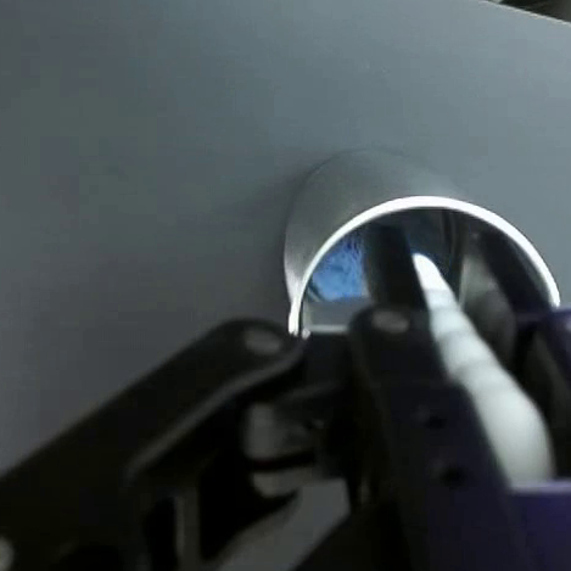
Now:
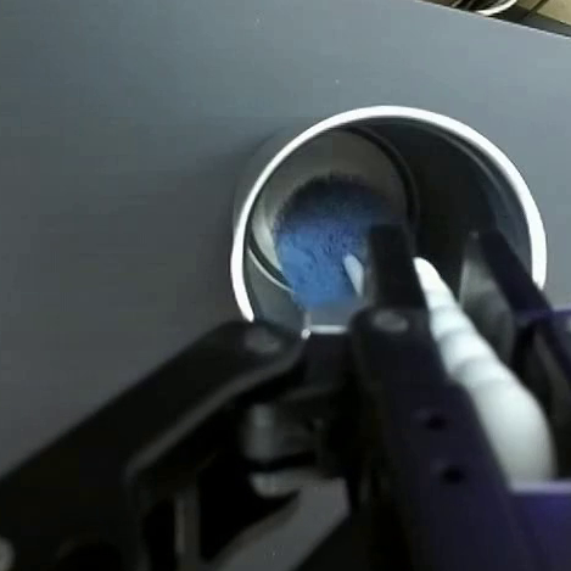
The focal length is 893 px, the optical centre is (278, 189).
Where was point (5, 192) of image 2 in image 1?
[57, 164]
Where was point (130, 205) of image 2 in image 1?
[171, 177]
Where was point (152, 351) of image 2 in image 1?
[189, 312]
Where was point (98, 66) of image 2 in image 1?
[143, 48]
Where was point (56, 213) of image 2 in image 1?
[103, 184]
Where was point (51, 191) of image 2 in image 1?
[99, 164]
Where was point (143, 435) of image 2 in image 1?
on the gripper
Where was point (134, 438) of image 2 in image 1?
on the gripper
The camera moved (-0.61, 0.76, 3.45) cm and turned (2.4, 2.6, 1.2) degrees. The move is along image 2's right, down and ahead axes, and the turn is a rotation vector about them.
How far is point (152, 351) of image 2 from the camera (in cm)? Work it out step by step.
Same point in image 1: (189, 312)
Lens distortion: small
Corrected for the turn = (189, 312) rotated by (-2.4, -2.6, -1.2) degrees = (150, 353)
Shift in x = 150 - 152 = -2 px, too small to triangulate
Depth by eye ~ 47.2 cm
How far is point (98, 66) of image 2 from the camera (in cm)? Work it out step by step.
Same point in image 1: (143, 48)
Lens distortion: small
Corrected for the turn = (143, 48) rotated by (-2.4, -2.6, -1.2) degrees = (100, 88)
Shift in y = 88 - 66 = 22 px
Pixels from centre = 88 - 189 = -101 px
Depth = (focal length * move down - pixels from centre * move ahead) / shift = (893 * 0.76 - (-101) * 3.45) / 22 = (678.68 - (-348.45)) / 22 = 1027.13 / 22 = 46.7 cm
